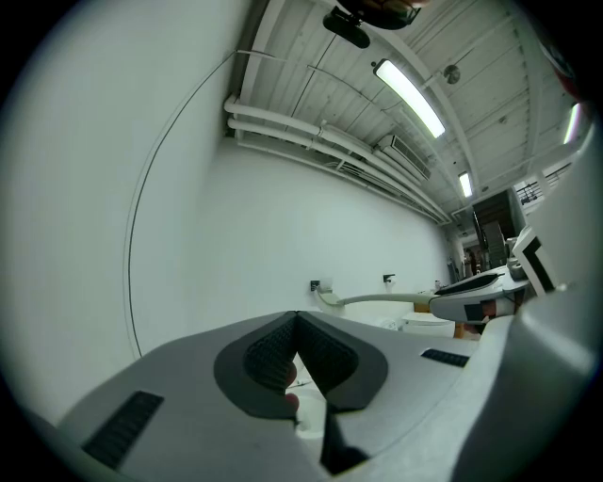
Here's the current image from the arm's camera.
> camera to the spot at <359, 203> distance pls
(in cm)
Maybe 201.2 cm.
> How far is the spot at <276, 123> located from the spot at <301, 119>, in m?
About 0.312 m apart.
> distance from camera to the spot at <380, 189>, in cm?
236.3 cm from the camera.
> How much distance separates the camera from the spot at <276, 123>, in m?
Its depth is about 1.468 m.
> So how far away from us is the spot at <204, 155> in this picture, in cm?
96.3 cm or so.
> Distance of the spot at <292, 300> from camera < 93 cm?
no
